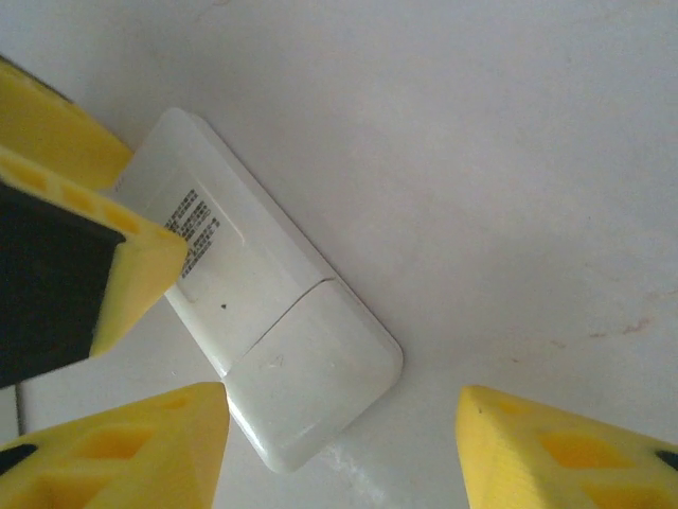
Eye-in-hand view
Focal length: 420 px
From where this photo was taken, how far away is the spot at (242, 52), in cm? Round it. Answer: 16 cm, roughly.
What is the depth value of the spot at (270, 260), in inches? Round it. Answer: About 5 in.
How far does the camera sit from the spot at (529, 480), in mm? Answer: Looks like 60 mm.
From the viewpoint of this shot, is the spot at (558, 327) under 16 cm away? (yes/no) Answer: yes
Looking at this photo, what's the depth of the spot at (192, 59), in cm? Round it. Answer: Roughly 17 cm from the viewpoint.
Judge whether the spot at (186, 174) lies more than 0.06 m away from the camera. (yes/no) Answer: yes
